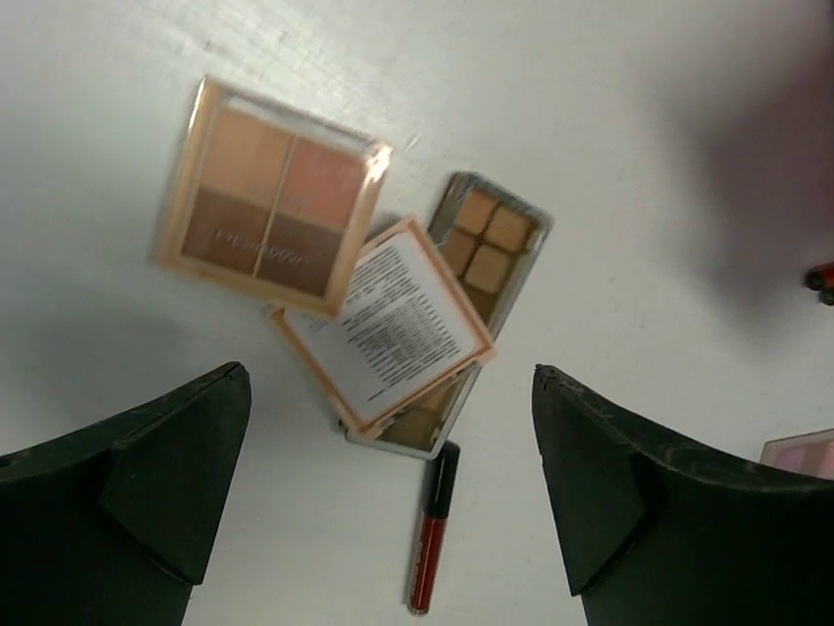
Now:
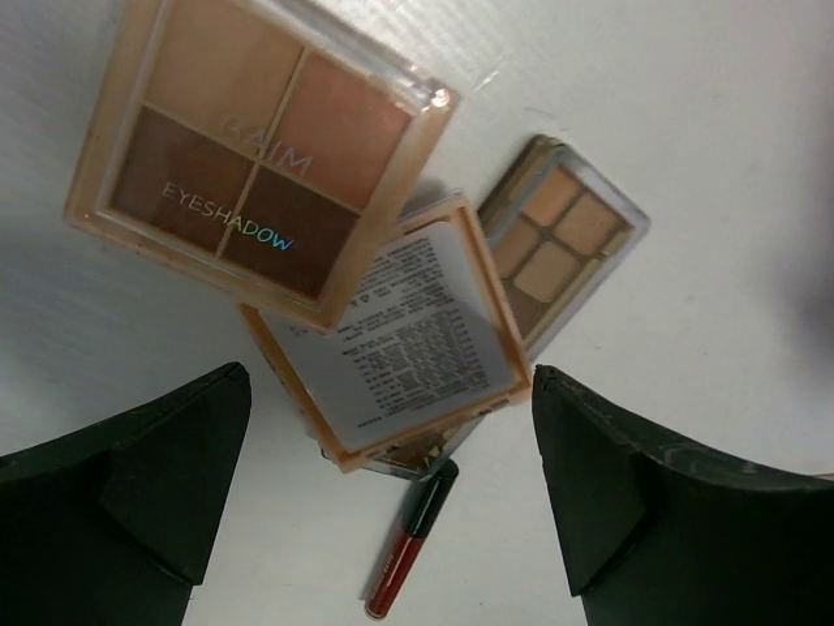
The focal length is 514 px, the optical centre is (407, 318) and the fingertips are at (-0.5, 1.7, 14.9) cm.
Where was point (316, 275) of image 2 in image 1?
[320, 281]
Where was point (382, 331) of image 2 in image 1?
[373, 319]
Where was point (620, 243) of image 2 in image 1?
[536, 239]
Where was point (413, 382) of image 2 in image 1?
[403, 357]
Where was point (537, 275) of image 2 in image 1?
[481, 271]
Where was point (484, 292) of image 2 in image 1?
[441, 280]
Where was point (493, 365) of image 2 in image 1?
[459, 334]
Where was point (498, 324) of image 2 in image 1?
[456, 302]
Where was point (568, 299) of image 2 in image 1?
[511, 287]
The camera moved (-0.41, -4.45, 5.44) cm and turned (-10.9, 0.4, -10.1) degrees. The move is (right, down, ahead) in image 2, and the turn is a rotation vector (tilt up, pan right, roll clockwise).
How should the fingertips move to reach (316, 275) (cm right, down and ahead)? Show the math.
Same point in image 1: (320, 281)
Lens distortion: small
Without the rotation = (320, 281) rotated by (10.9, -0.4, 10.1) degrees = (330, 165)
Shift in y = 165 - 275 = -110 px
Pixels from centre = 165 - 318 = -153 px
Depth = (focal length · move down - pixels from centre · move ahead) / shift = (514 · (-4.45) - (-153) · 5.44) / (-110) = (-2287.3 - (-832.32)) / (-110) = -1454.98 / (-110) = 13.2 cm
Right of the camera = (x - centre x) · depth / focal length = (316 - 407) · 13.2 / 514 = -2.3 cm
Down from the camera = (y - centre y) · depth / focal length = (275 - 318) · 13.2 / 514 = -1.1 cm
Offset = (right, down, depth) - fingertips = (-2.3, -1.1, 13.2) - (-0.5, 1.7, 14.9) = (-1.8, -2.8, -1.7) cm
Would closing now pinch that exact spot? no
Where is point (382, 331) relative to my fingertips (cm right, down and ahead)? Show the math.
Same point in image 1: (373, 319)
Lens distortion: small
Without the rotation = (373, 319) rotated by (10.9, -0.4, 10.1) degrees = (378, 214)
Shift in y = 214 - 331 = -117 px
Pixels from centre = 214 - 318 = -104 px
Depth = (focal length · move down - pixels from centre · move ahead) / shift = (514 · (-4.45) - (-104) · 5.44) / (-117) = (-2287.3 - (-565.76)) / (-117) = -1721.54 / (-117) = 14.7 cm
Right of the camera = (x - centre x) · depth / focal length = (382 - 407) · 14.7 / 514 = -0.7 cm
Down from the camera = (y - centre y) · depth / focal length = (331 - 318) · 14.7 / 514 = 0.4 cm
Offset = (right, down, depth) - fingertips = (-0.7, 0.4, 14.7) - (-0.5, 1.7, 14.9) = (-0.2, -1.3, -0.2) cm
Would closing now pinch that exact spot? maybe
